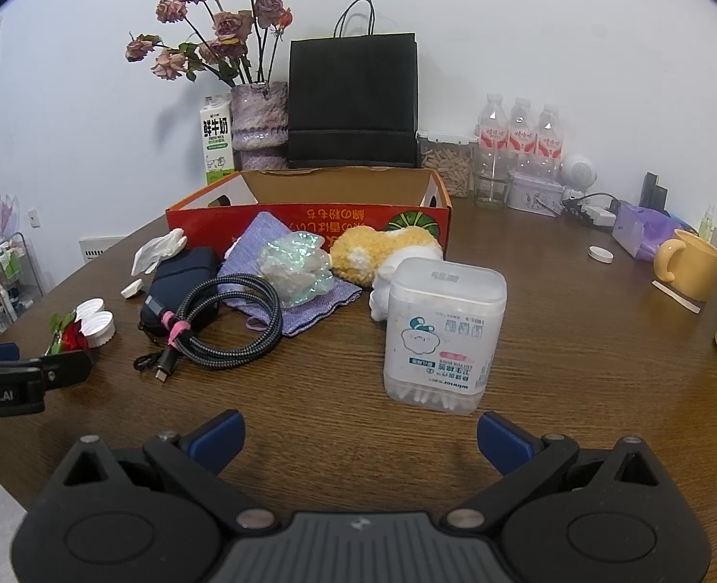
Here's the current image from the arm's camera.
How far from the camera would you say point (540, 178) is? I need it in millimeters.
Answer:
around 635 mm
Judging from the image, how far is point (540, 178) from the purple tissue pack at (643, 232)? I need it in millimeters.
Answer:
around 253 mm
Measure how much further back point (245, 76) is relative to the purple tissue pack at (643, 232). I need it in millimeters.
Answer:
around 211 mm
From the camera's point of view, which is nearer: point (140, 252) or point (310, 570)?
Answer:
point (310, 570)
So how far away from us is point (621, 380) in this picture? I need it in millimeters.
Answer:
around 230 mm
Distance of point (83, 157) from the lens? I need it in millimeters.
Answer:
around 928 mm
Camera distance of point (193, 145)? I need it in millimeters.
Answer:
around 853 mm
